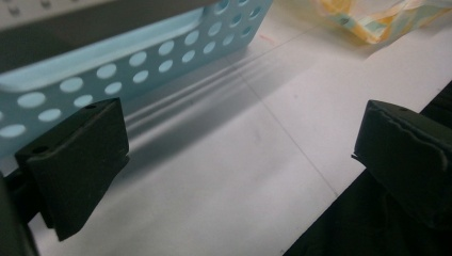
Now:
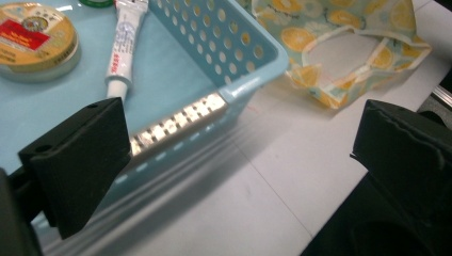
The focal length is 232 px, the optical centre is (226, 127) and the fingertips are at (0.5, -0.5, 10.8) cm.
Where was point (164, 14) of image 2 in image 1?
out of view
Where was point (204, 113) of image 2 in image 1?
out of view
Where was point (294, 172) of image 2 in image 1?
[317, 116]
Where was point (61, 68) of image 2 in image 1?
out of view
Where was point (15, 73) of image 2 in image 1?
out of view
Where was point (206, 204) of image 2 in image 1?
[202, 147]
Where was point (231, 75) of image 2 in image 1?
out of view
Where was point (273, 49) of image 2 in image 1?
out of view
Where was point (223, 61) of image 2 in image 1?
out of view
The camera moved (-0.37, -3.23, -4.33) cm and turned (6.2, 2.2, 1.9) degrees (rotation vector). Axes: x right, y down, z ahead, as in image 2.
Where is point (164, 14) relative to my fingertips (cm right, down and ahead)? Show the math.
In image 1: out of view, so can't triangulate
Depth: about 24.4 cm
Right of the camera = (x - centre x) * depth / focal length = (164 - 226) * 24.4 / 232 = -6.5 cm
Down from the camera = (y - centre y) * depth / focal length = (14 - 127) * 24.4 / 232 = -11.9 cm
Offset = (right, down, depth) - fingertips = (-6.5, -11.9, 24.4) - (0.5, -0.5, 10.8) = (-7.0, -11.4, 13.6) cm
If I closed now, would that point be between the fingertips? no
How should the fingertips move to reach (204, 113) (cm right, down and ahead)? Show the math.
In image 1: out of view, so can't triangulate
Depth: about 11.9 cm
Right of the camera = (x - centre x) * depth / focal length = (204 - 226) * 11.9 / 232 = -1.1 cm
Down from the camera = (y - centre y) * depth / focal length = (113 - 127) * 11.9 / 232 = -0.7 cm
Offset = (right, down, depth) - fingertips = (-1.1, -0.7, 11.9) - (0.5, -0.5, 10.8) = (-1.6, -0.2, 1.1) cm
If I closed now, would that point be between the fingertips? maybe
